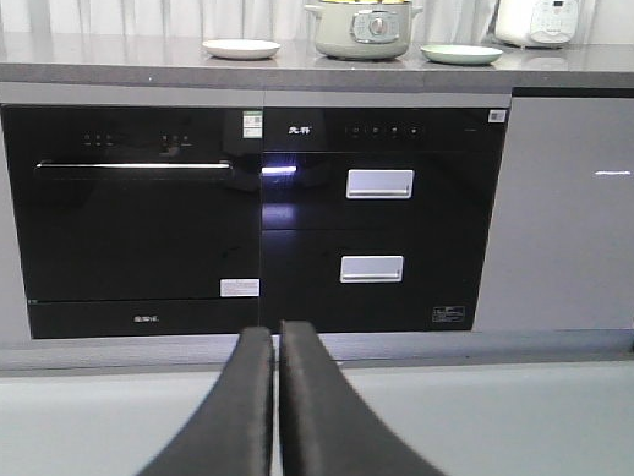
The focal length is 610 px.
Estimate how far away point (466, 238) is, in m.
1.572
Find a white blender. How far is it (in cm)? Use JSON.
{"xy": [537, 6], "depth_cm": 176.9}
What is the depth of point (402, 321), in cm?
165.6
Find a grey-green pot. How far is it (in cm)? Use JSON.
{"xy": [361, 31], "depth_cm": 143.0}
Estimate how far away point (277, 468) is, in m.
0.109
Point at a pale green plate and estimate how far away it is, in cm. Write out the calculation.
Position in the image: (460, 54)
Opposite edges: (424, 55), (501, 55)
Apparent span = 501 - 424 = 77 px
Physical span ~ 17.6 cm
Distance = focal length * physical span / apparent span = 610 * 17.6 / 77 = 139.4 cm
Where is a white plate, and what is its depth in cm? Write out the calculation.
Position in the image: (241, 49)
Opposite edges: (205, 48), (279, 48)
Apparent span = 279 - 205 = 74 px
Physical span ~ 17.9 cm
Distance = focal length * physical span / apparent span = 610 * 17.9 / 74 = 147.6 cm
